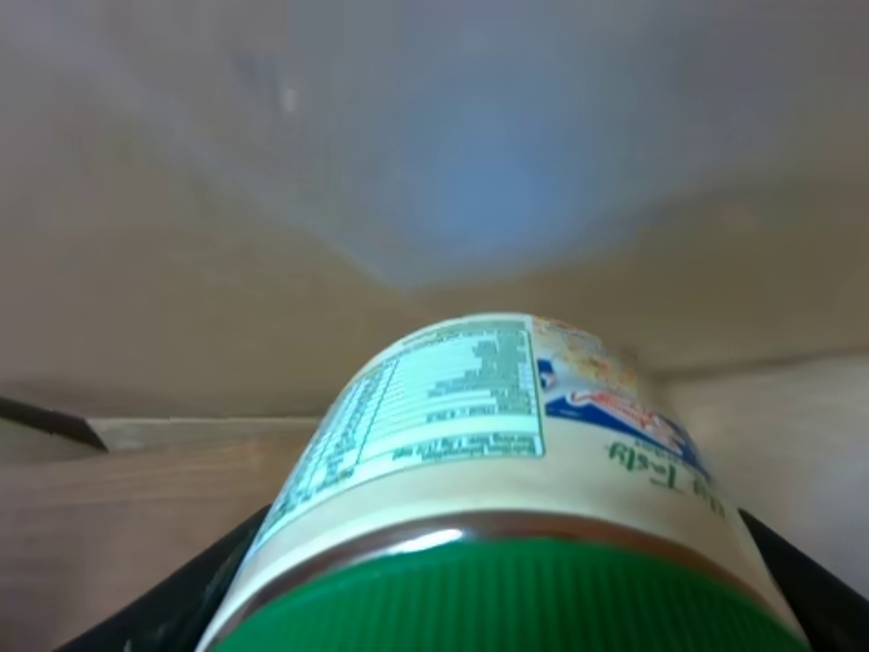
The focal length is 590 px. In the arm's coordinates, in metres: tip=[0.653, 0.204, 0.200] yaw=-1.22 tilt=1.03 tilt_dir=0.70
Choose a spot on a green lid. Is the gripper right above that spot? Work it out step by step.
Green lid: at (482, 612)
Where the gripper would land: (513, 537)
Offset right in the picture ≈ 0.019 m (measured in the arm's xy plane; from this camera angle, the point appears left of the landing spot)
Offset up in the picture ≈ -0.012 m
Picture right, in the arm's axes = (cos(yaw), sin(yaw)) = (cos(-1.22), sin(-1.22)) = (0.344, -0.939)
Picture up, in the arm's axes = (-sin(yaw), cos(yaw)) = (0.939, 0.344)
Move = offset right × picture right + offset up × picture up = 0.019 × (0.344, -0.939) + (-0.012) × (0.939, 0.344) = (-0.005, -0.022) m
New position = tip + move = (0.653, 0.204) + (-0.005, -0.022) = (0.648, 0.182) m
Distance to move = √((-0.005)² + (-0.022)²) = 0.023 m
Lined up (within 0.02 m)? 0.023 ≥ 0.02, so no
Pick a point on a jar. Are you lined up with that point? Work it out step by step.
Jar: at (482, 424)
Where the gripper would land: (513, 537)
Offset right in the picture ≈ 0.012 m (measured in the arm's xy plane; from this camera angle, the point appears left of the landing spot)
Offset up in the picture ≈ 0.009 m
Picture right, in the arm's axes = (cos(yaw), sin(yaw)) = (cos(-1.22), sin(-1.22)) = (0.344, -0.939)
Picture up, in the arm's axes = (-sin(yaw), cos(yaw)) = (0.939, 0.344)
Move = offset right × picture right + offset up × picture up = 0.012 × (0.344, -0.939) + 0.009 × (0.939, 0.344) = (0.013, -0.008) m
New position = tip + move = (0.653, 0.204) + (0.013, -0.008) = (0.666, 0.196) m
Distance to move = √(0.013² + (-0.008)²) = 0.015 m
Lined up (within 0.02 m)? 0.015 < 0.02, so yes
